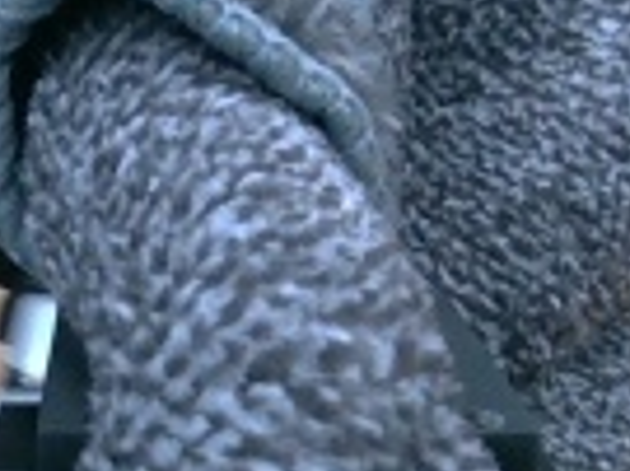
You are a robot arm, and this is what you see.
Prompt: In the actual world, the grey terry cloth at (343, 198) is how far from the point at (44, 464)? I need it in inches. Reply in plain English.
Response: Around 1.3 inches, point to point.

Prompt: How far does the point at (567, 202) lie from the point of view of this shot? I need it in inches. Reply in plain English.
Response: About 4.1 inches.

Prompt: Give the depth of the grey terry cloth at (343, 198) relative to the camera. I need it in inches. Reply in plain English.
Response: I'd say 2.9 inches.

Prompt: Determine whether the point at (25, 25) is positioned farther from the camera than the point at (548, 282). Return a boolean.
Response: false

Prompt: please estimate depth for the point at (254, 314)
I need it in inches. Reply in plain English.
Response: Around 2.6 inches.

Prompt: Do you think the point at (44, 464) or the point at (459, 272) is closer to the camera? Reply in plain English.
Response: Should be the point at (44, 464).

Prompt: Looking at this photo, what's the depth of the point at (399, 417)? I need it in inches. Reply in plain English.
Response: Close to 2.6 inches.

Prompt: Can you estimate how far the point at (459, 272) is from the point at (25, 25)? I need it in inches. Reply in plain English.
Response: Just about 1.9 inches.

